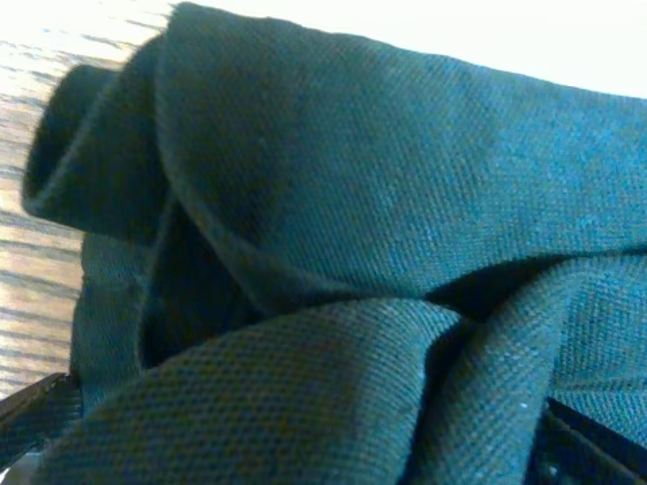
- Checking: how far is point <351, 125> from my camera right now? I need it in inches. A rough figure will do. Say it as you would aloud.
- three inches
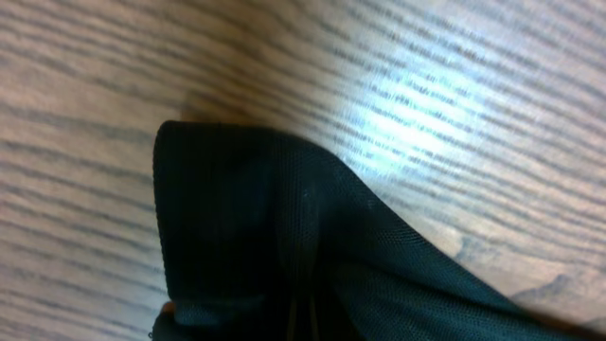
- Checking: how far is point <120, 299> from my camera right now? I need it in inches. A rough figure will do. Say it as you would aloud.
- four inches
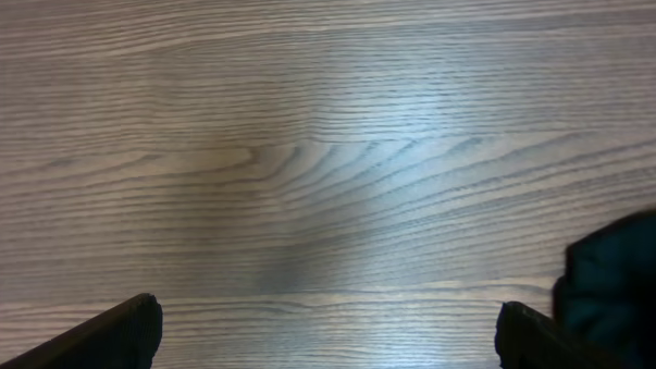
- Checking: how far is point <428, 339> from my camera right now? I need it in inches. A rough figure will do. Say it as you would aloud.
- twelve inches
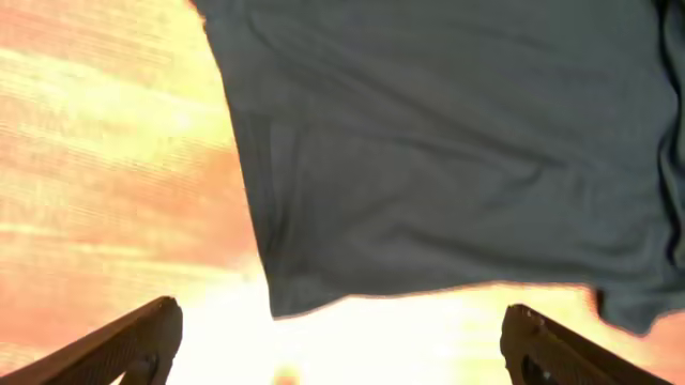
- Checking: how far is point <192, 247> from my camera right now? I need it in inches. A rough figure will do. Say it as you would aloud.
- fourteen inches
